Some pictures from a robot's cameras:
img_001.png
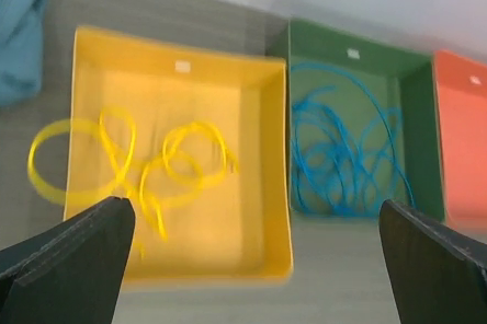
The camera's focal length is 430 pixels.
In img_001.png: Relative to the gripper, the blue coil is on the right.
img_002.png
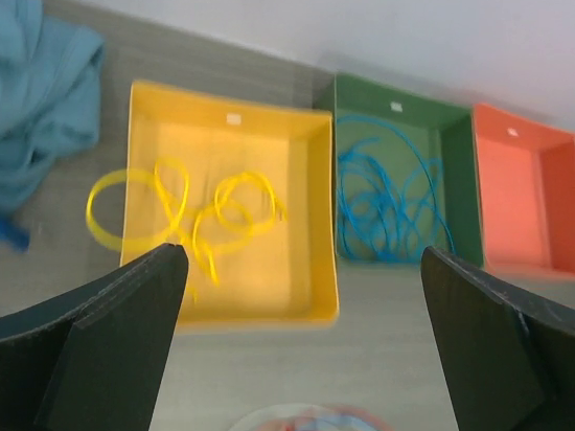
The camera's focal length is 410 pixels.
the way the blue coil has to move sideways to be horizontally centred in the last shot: left.
